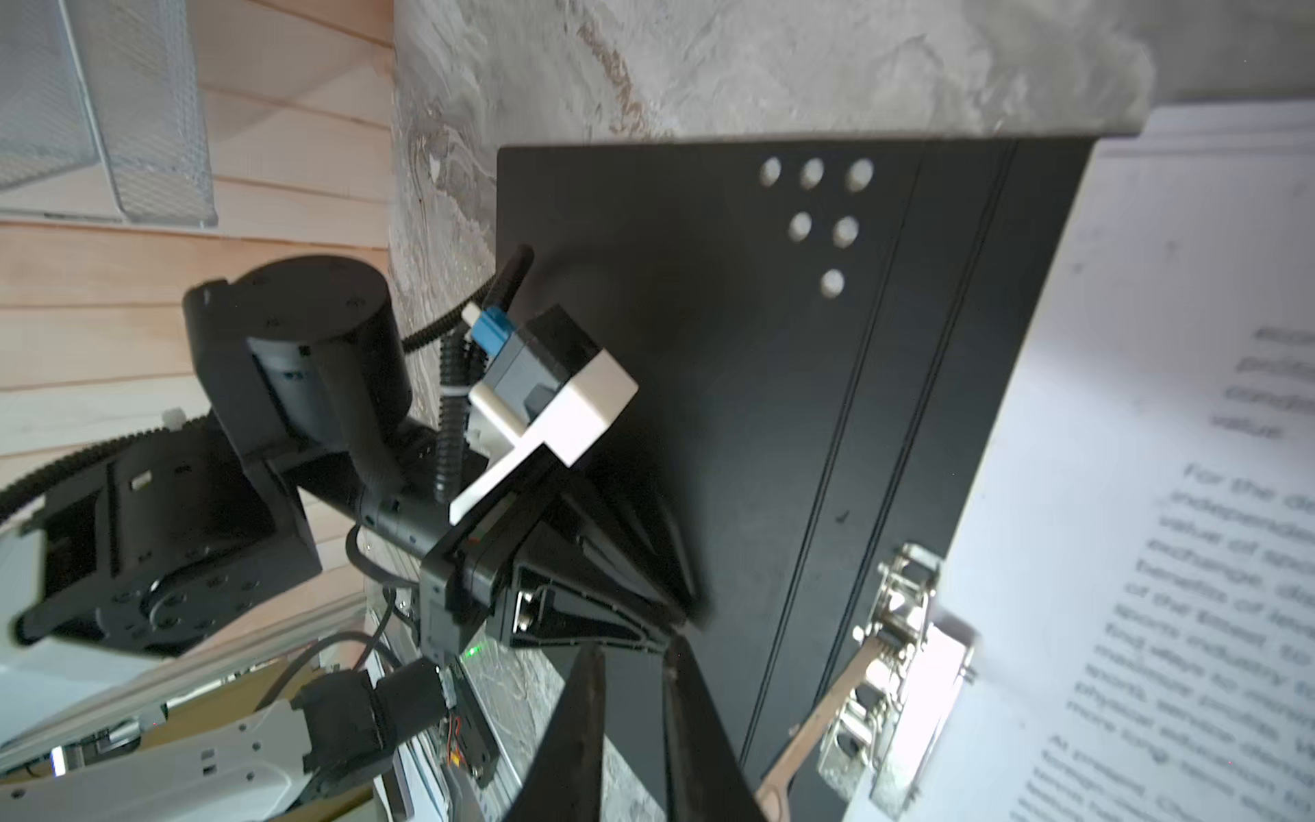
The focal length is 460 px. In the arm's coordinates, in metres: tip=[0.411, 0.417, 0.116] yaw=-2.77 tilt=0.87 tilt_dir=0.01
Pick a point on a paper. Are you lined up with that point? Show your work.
Paper: at (1130, 580)
Spot straight below the gripper: (828, 523)
Gap right in the image ≈ 0.068 m
Gap up in the image ≈ 0.010 m, ignoring height (the point only appears below the landing spot because of the viewpoint)
Image right, in the arm's axes = (cos(yaw), sin(yaw)) = (cos(-2.77), sin(-2.77)) = (-0.932, -0.363)
Image up, in the arm's axes = (-sin(yaw), cos(yaw)) = (0.363, -0.932)
Move = gap right × image right + gap up × image up = 0.068 × (-0.932, -0.363) + 0.010 × (0.363, -0.932) = (-0.060, -0.034) m
New position = tip + move = (0.411, 0.417) + (-0.060, -0.034) = (0.351, 0.383) m
Length of the move = √((-0.060)² + (-0.034)²) = 0.069 m
Lined up (within 0.02 m)? 0.069 ≥ 0.02, so no
